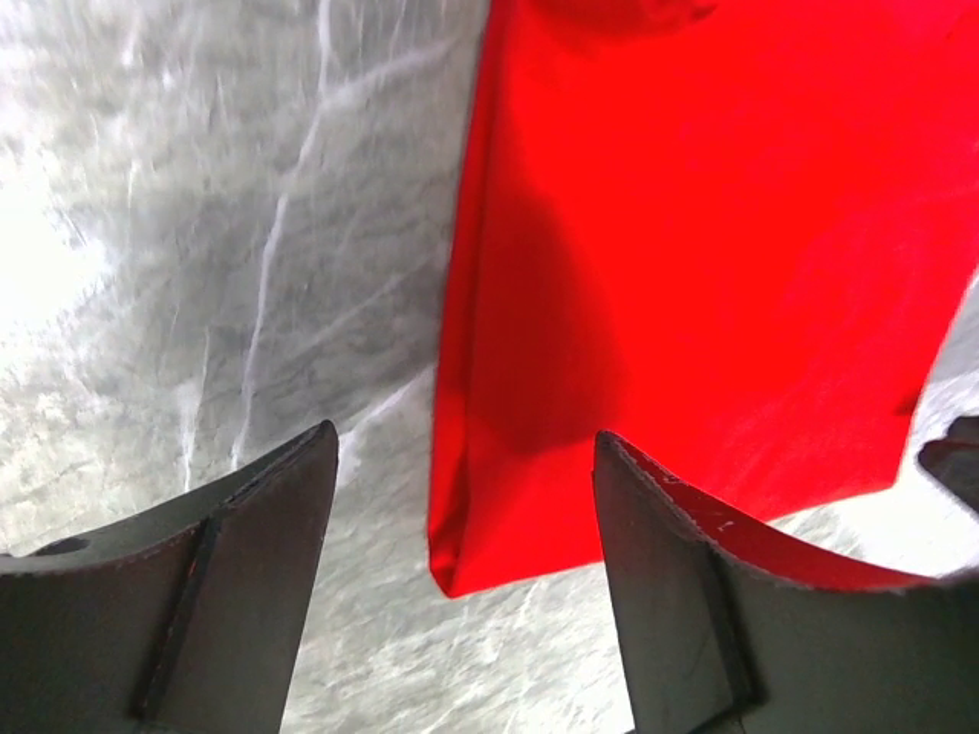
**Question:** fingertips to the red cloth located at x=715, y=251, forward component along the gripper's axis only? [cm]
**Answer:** Estimated 6.3 centimetres.

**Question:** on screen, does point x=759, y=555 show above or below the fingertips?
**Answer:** In the camera image, point x=759, y=555 is below the fingertips.

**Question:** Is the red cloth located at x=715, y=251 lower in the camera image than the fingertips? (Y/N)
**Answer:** N.

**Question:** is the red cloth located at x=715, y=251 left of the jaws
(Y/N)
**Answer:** N

